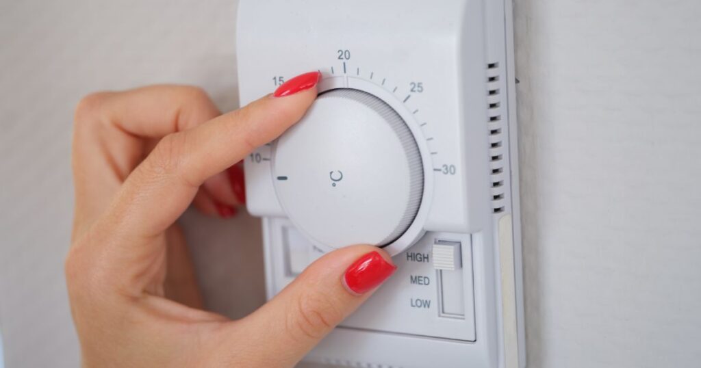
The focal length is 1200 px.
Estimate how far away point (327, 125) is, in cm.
35.4
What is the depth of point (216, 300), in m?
0.447
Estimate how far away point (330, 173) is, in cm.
35.6
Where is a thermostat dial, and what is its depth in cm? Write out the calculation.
Pixel: (348, 171)
Opposite edges: (328, 91), (367, 243)
Size in the image = √((367 - 328)² + (243 - 91)²) = 157 px
Physical size ≈ 4.6 cm
Distance from the camera = focal length × physical size / size in the image = 1200 × 4.6 / 157 = 35.2 cm
